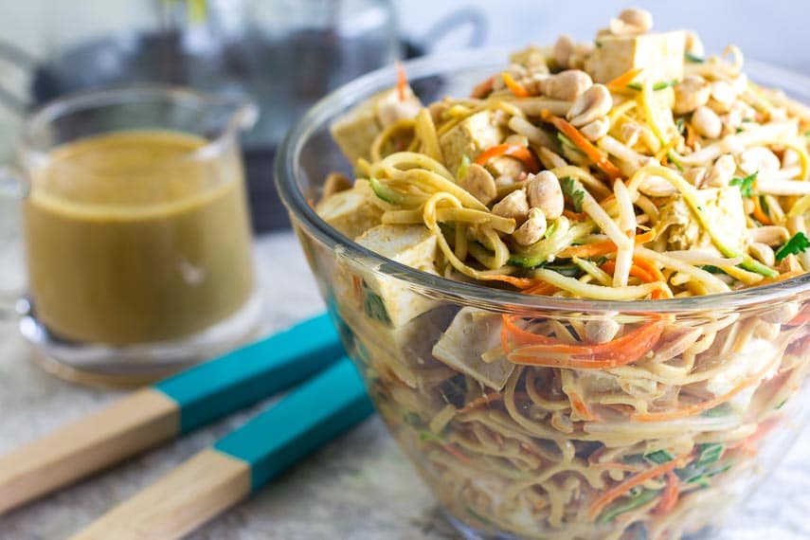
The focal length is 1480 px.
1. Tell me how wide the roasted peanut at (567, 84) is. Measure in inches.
0.3
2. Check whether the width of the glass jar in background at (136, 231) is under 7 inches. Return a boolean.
True
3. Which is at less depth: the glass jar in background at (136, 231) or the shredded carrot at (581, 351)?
shredded carrot
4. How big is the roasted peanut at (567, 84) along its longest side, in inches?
0.6
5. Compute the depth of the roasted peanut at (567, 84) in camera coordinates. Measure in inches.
16.4
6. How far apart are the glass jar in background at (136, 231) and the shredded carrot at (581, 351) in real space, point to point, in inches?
9.0
